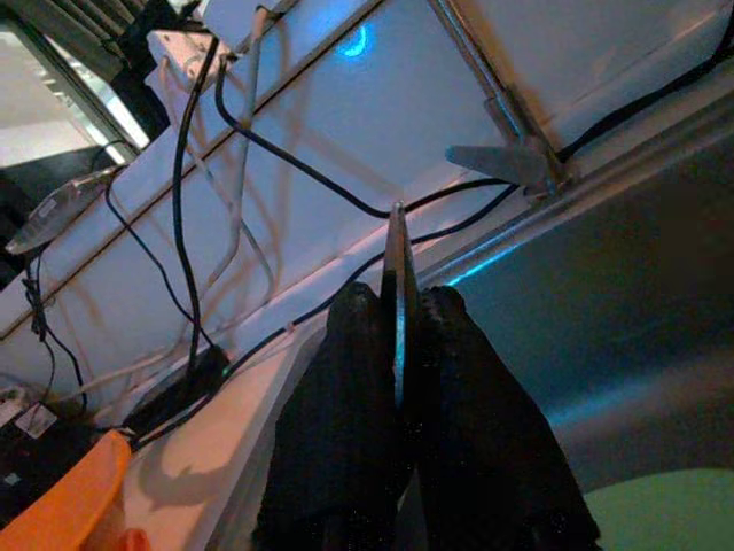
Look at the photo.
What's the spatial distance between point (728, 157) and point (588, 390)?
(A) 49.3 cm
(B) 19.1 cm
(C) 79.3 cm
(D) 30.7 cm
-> (B)
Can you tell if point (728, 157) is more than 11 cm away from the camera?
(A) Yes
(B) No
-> (A)
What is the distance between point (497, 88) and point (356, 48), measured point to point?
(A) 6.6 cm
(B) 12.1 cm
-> (B)
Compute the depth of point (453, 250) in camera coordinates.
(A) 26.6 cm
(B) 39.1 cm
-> (B)
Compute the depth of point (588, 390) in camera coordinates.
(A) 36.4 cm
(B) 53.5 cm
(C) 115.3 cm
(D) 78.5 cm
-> (A)
